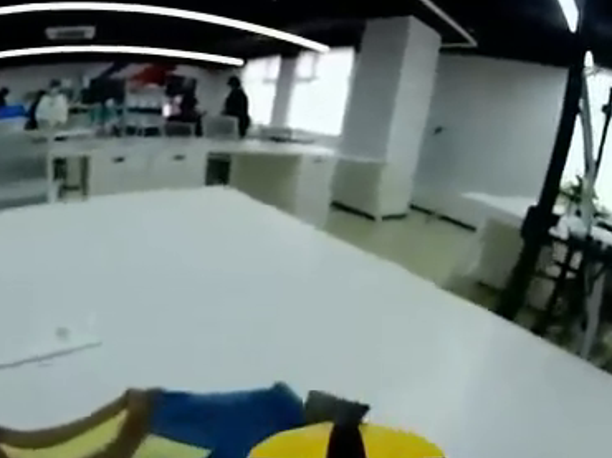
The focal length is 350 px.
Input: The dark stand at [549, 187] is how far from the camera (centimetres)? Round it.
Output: 52 cm
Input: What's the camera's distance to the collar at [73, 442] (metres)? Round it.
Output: 0.16 m
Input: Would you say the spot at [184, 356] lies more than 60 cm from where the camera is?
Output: Nope
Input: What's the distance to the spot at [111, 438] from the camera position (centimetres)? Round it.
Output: 17 cm
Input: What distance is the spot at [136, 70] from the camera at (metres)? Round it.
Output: 5.34 m
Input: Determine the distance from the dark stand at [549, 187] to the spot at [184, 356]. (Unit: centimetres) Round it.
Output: 62 cm
